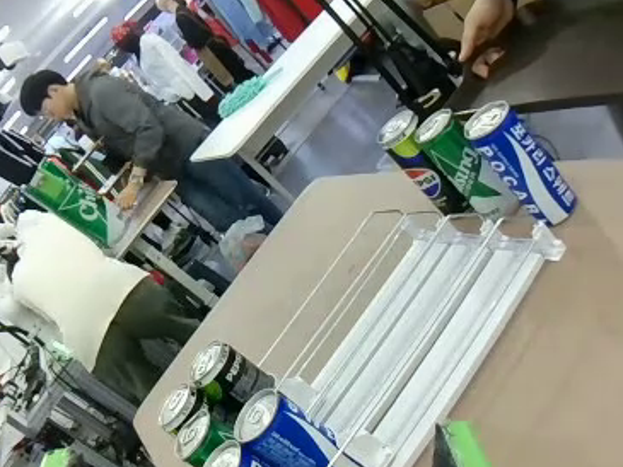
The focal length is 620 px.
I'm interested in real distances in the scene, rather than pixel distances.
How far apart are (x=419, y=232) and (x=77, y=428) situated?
2556mm

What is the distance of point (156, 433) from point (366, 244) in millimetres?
461

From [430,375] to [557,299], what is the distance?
0.14 meters

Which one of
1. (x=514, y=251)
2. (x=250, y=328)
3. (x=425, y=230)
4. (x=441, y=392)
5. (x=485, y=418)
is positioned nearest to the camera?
(x=485, y=418)

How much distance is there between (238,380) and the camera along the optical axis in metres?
0.61

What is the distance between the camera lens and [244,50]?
4.28 meters

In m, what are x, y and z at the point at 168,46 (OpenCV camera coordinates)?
(-1.002, -1.338, 4.192)

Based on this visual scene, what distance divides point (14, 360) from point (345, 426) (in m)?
3.09

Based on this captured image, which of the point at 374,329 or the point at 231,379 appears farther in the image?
the point at 374,329

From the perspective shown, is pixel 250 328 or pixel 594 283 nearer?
pixel 594 283

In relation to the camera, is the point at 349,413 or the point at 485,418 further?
the point at 349,413

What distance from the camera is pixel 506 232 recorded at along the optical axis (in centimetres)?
65.3

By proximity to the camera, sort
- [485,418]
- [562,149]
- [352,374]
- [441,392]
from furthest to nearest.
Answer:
[562,149] → [352,374] → [441,392] → [485,418]

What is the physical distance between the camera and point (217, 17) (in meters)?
4.26

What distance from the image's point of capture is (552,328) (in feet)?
1.66

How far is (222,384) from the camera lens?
60.2 cm

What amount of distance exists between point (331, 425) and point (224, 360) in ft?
0.44

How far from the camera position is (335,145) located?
4.01 metres

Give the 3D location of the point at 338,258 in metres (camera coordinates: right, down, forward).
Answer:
(0.040, 0.036, 0.903)

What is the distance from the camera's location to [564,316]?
1.663ft

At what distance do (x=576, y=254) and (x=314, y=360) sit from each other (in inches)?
13.83

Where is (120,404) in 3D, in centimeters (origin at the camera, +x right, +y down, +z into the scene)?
(-88.3, 78.4, 269.0)

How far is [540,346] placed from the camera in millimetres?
505
